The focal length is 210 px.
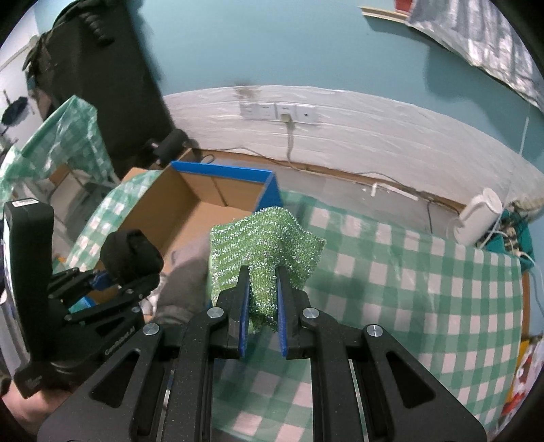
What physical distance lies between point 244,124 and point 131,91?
0.628 metres

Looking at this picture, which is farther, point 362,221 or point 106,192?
point 106,192

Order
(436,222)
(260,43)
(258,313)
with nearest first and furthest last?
(258,313) < (260,43) < (436,222)

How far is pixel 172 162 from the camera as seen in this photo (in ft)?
1.232

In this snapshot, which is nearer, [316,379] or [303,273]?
[316,379]

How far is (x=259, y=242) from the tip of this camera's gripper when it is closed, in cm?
2.3

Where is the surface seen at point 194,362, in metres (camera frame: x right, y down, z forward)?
(-0.022, 0.044, 0.052)

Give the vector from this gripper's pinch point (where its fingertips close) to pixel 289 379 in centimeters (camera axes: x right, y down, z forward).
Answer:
(3.5, 18.0, 9.6)

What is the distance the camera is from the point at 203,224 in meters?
0.412

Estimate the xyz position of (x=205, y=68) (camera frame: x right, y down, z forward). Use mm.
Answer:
(-253, -663, 717)

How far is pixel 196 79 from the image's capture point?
2.567 feet

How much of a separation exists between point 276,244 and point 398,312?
274 mm

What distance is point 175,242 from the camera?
39.8 cm

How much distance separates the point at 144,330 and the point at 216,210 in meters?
0.371

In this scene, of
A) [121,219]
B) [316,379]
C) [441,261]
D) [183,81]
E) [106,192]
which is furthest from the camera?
[106,192]

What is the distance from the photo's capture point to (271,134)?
0.905 m

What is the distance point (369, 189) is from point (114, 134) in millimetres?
1240

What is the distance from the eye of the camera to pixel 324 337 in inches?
2.51

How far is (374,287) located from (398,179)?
703mm

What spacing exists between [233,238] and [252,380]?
0.219 meters

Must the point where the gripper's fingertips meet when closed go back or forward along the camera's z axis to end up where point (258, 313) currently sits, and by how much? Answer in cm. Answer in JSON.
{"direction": "back", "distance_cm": 2.1}

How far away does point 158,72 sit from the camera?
0.791 metres

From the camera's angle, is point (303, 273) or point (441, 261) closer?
point (303, 273)

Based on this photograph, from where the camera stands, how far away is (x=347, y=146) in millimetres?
784

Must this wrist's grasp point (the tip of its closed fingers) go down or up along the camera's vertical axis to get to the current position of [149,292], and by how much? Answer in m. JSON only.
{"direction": "down", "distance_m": 0.030}

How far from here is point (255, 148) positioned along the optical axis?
1.012 m

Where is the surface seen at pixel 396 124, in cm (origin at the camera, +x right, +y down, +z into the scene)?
(48.8, -35.1, 59.5)
